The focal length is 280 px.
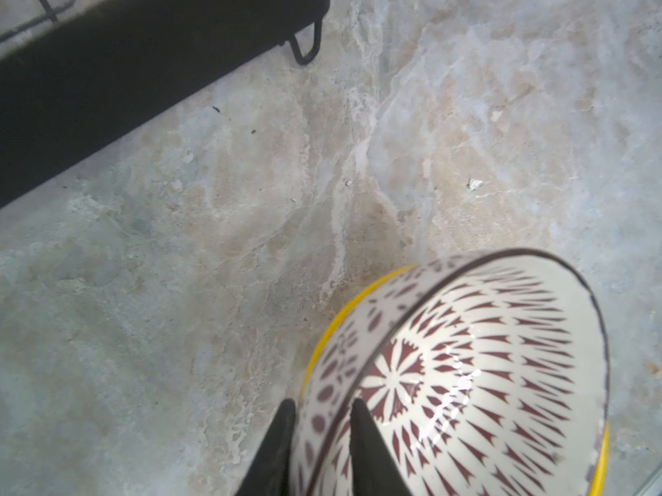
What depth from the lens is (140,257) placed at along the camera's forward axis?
0.15m

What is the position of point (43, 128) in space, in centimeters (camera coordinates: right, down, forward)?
(-11.1, -4.3, 10.5)

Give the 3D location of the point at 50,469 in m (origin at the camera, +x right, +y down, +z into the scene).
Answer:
(-0.146, 0.108, 0.138)

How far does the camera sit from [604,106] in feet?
0.59

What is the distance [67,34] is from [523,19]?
0.23 meters

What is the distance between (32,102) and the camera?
9.6 cm

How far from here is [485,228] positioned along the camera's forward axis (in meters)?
0.17

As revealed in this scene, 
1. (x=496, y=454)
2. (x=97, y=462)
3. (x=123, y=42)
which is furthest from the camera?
(x=97, y=462)

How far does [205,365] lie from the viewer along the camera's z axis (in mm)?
148

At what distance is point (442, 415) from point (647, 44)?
251 mm

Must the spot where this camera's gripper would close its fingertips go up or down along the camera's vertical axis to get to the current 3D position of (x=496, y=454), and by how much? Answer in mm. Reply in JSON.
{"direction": "down", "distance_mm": 28}

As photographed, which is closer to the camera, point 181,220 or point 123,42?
point 123,42

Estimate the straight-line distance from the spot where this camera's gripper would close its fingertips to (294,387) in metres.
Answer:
0.06

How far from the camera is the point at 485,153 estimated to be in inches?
6.74

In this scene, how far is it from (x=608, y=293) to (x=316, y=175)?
0.608ft

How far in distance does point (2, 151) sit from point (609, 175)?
305mm

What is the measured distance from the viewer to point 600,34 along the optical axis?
0.18 metres

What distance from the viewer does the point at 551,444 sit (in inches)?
4.27

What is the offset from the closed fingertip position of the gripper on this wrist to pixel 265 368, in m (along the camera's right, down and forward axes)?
(-0.032, 0.009, 0.058)

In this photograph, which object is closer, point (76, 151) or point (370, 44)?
point (76, 151)

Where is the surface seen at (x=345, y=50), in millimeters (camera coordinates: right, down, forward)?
(9, -111, 170)

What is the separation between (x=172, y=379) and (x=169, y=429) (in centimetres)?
2.4

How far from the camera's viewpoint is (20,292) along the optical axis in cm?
14.4

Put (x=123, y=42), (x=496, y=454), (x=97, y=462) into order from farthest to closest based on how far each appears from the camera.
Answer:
(x=97, y=462) → (x=496, y=454) → (x=123, y=42)

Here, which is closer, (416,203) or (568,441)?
(568,441)

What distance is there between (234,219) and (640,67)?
0.878 feet

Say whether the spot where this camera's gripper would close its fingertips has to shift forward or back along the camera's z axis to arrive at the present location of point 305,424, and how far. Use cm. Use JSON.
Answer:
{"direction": "back", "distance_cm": 3.0}
